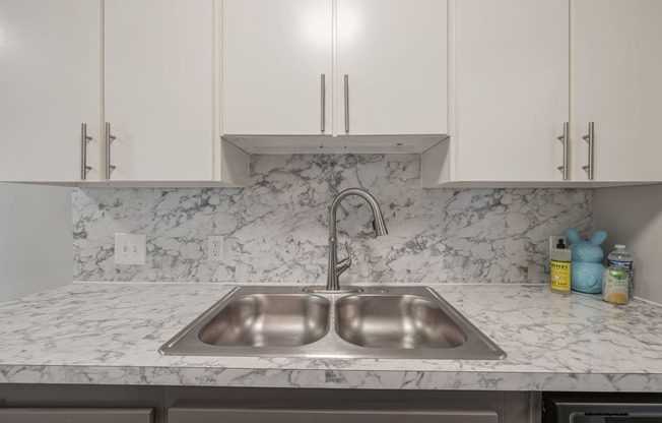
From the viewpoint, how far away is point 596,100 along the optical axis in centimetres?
99

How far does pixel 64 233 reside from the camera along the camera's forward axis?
4.52 feet

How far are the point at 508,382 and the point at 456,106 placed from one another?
78cm

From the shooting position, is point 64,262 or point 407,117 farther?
point 64,262

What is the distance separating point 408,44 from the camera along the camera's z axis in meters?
0.99

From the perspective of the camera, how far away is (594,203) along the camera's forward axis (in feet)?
4.33

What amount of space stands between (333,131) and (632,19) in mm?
1022

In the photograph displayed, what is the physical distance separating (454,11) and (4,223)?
8.17 feet

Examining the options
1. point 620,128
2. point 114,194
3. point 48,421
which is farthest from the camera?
point 114,194

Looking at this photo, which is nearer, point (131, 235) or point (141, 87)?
point (141, 87)

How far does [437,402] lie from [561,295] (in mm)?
837

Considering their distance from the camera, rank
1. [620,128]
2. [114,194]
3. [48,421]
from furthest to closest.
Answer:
1. [114,194]
2. [620,128]
3. [48,421]

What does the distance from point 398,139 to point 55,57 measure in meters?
1.18

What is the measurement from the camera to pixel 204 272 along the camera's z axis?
1.35 m

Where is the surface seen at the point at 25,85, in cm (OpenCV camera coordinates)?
(-100, -41, 101)

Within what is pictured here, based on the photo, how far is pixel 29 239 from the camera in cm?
170

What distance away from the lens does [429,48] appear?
99 centimetres

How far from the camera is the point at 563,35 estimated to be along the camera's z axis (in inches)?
38.9

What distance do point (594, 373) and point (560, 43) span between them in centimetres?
96

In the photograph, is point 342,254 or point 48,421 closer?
point 48,421

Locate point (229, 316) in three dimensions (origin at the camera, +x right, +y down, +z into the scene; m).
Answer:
(-0.37, 0.38, 1.13)

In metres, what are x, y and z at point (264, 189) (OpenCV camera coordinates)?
(-0.29, -0.10, 1.35)

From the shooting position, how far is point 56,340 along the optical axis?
0.80 metres
